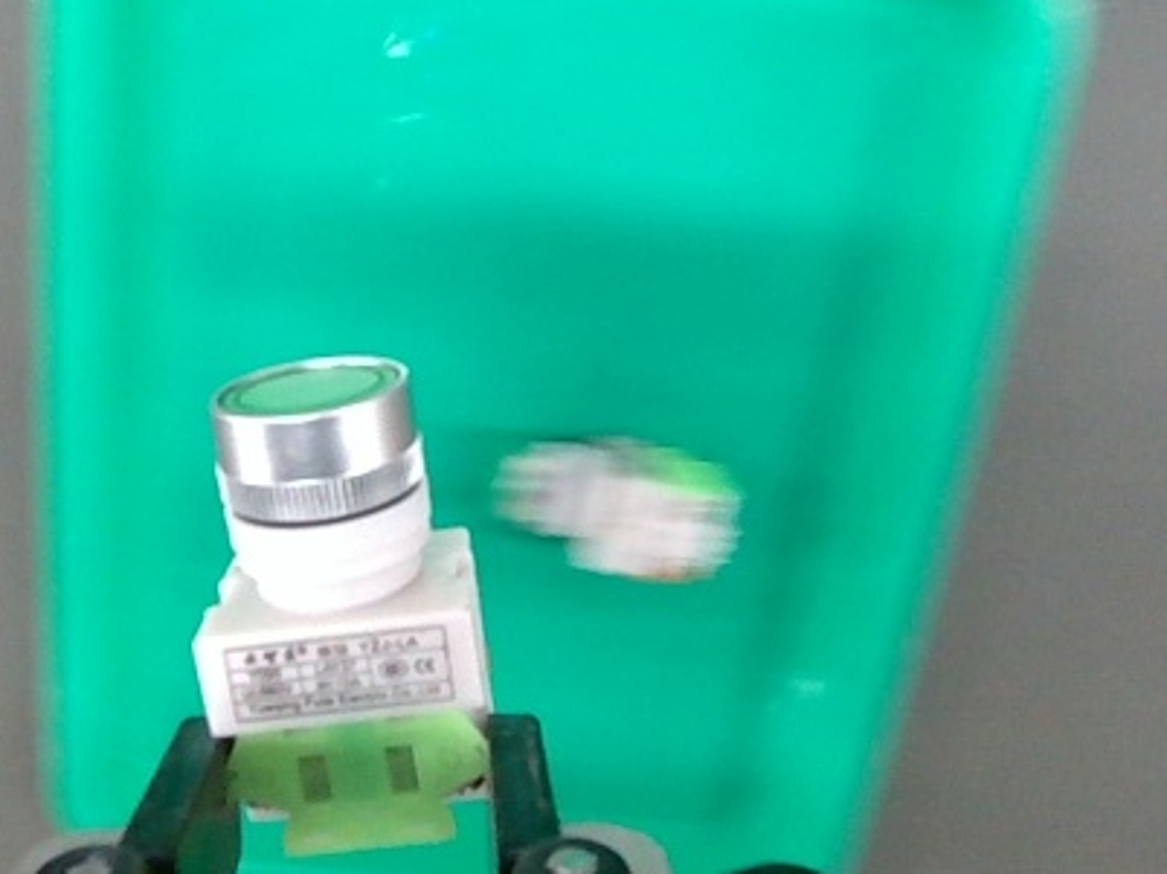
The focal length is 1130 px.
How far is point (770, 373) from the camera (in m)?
0.348
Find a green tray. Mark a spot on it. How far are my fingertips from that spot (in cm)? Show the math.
Where the fingertips would meet: pixel (362, 830), depth ≈ 16.4 cm
Green tray: pixel (651, 146), depth ≈ 32.5 cm
Ahead = object depth − fingertip depth = 32.5 − 16.4 = 16.1 cm
Right of the fingertips ≈ 7.4 cm
Down from the fingertips ≈ -13.7 cm
Distance = √(ahead² + right² + down²) = √(16.1² + 7.4² + (-13.7)²) = 22.4 cm
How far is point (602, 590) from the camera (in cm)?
37.4
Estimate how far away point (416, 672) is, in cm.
14.9
